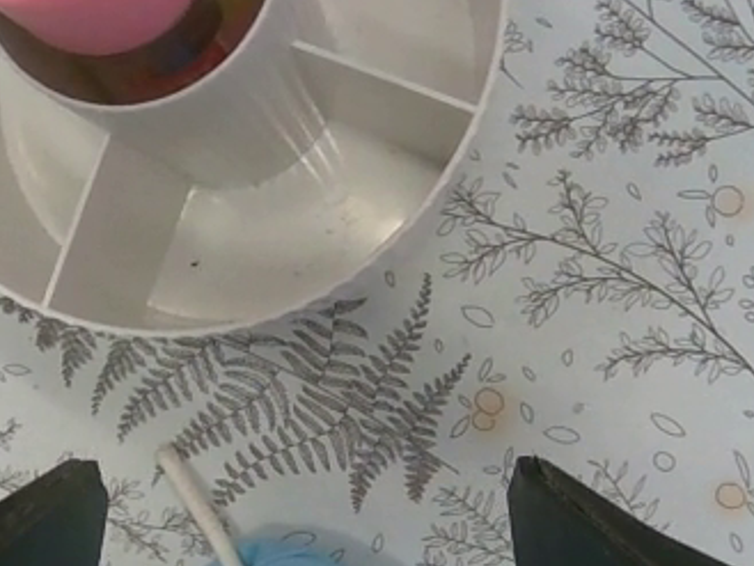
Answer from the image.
Query: Answer left or right: which side of the white container at x=211, y=207 is the hand on in the photo?
Result: right
Query: Is 20 cm of forward travel too little to carry the fingertips to the point where they line up with the white container at x=211, y=207? (Y/N)
Result: N
